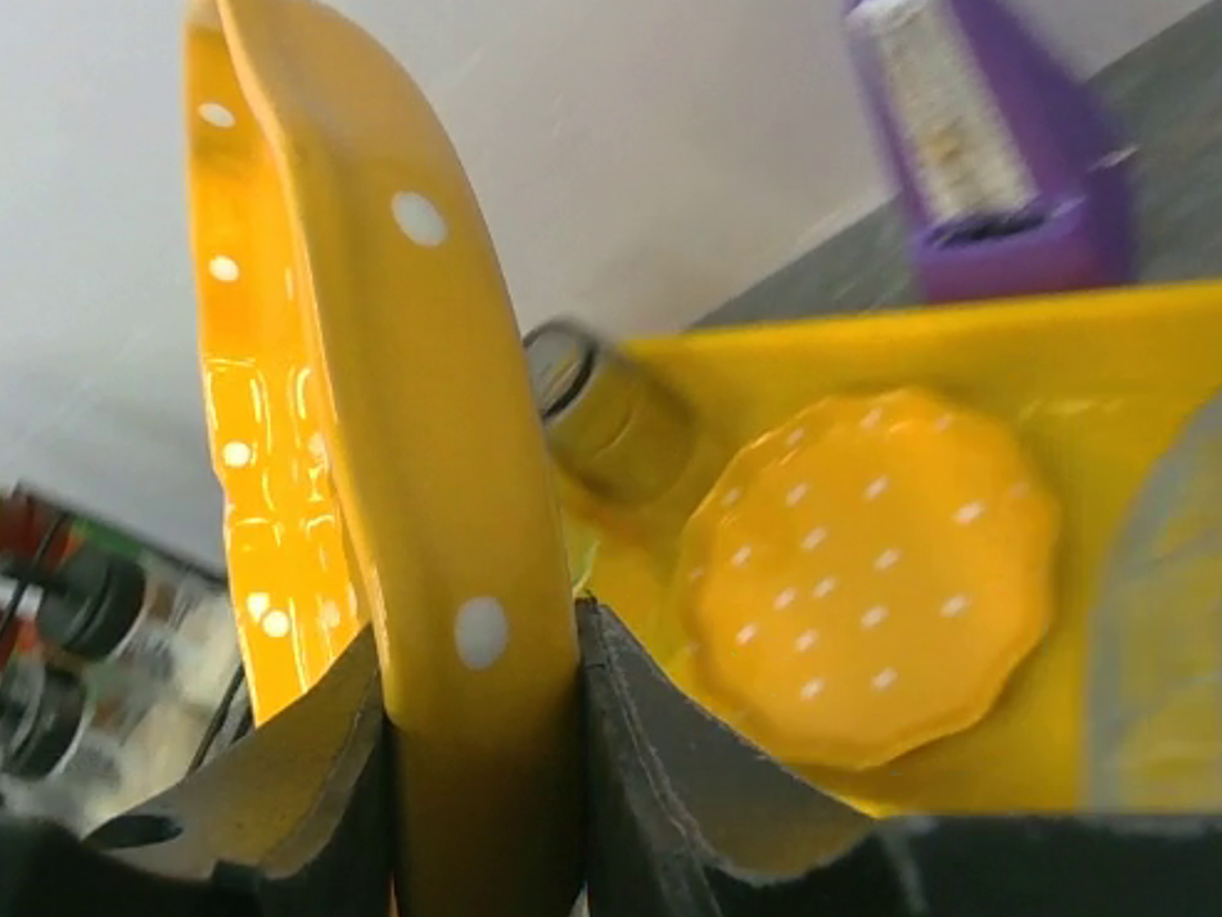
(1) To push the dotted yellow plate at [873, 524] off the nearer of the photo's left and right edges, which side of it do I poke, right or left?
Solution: left
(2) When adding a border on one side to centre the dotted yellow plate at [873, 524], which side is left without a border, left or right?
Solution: left
